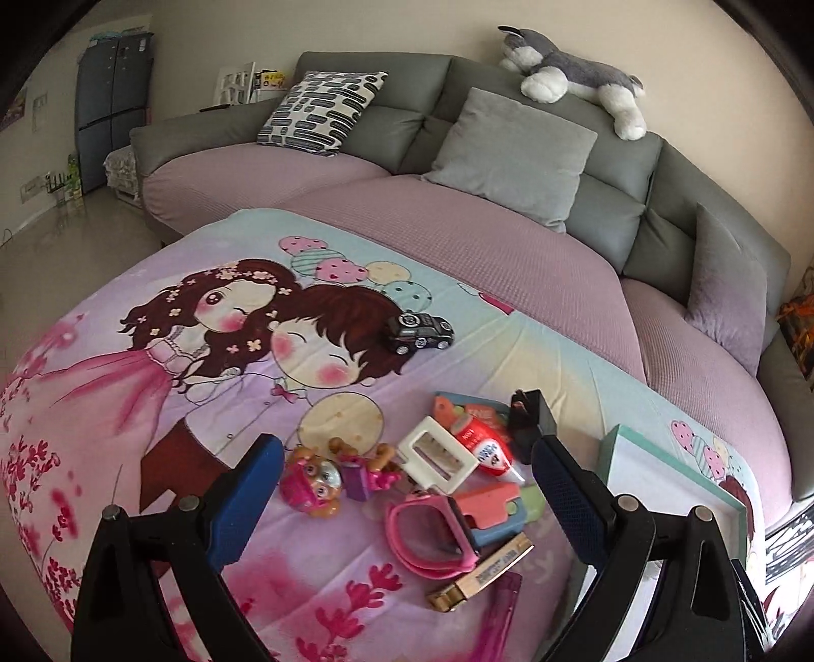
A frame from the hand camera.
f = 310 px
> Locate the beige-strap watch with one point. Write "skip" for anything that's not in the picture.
skip
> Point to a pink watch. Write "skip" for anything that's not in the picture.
433,530
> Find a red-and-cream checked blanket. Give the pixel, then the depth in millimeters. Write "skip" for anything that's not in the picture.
skip
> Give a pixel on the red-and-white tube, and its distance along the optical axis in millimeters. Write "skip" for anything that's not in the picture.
480,443, 214 millimeters
